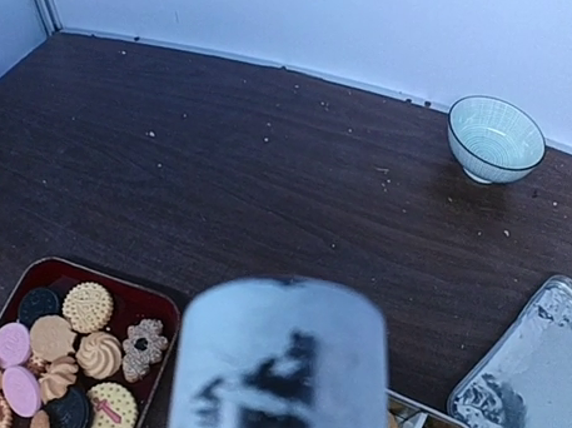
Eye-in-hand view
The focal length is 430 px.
the depth move for the blue-patterned bowl at x=496, y=138 to reach the shallow metal tray at x=557, y=391, relative to the camera, is closer
To place the cookies at the blue-patterned bowl at x=496, y=138, the robot would have to move it horizontally to the right in the image.
Moving the shallow metal tray at x=557, y=391 over to the cookies requires a horizontal shift in the frame to the left.
the depth move for the blue-patterned bowl at x=496, y=138 to reach the cookies, relative to the camera, is closer
To reach the horizontal middle of the picture, the dark red tray at x=3, y=322 must slide right.
The vertical direction in the picture that takes the shallow metal tray at x=557, y=391 to the blue-patterned bowl at x=496, y=138 is up.
